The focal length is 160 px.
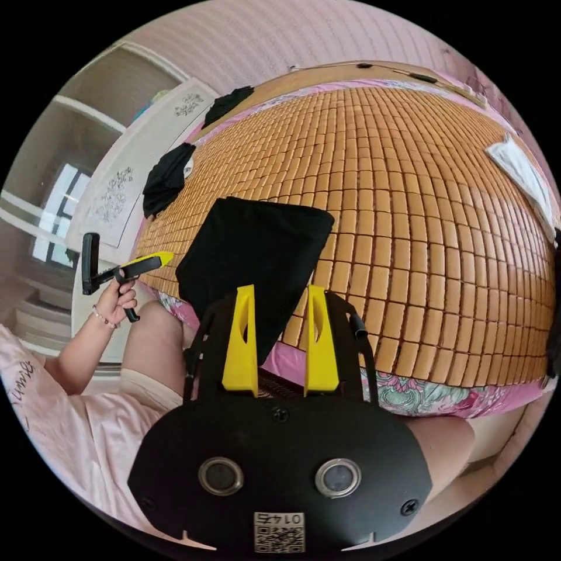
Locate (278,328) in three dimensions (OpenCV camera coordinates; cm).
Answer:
(-0.5, 5.5, 21.1)

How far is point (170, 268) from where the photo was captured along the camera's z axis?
1.365ft

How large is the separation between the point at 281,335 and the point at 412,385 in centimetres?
17.7

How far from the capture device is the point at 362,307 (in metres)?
0.177

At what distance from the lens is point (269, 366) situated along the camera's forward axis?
0.219 meters

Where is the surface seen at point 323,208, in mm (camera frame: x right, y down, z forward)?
(62, -116, 226)

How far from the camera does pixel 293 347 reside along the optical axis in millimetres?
205

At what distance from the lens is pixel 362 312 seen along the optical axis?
0.175 m

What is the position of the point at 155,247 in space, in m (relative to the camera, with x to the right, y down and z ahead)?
(-0.530, -0.162, 0.558)

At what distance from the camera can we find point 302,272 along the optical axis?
212 millimetres

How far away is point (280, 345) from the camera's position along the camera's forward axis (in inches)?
8.41

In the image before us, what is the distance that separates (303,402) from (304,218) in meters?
0.228

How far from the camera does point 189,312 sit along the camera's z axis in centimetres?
32.7

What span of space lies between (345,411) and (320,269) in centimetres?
18.2

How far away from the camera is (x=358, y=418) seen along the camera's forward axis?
40mm
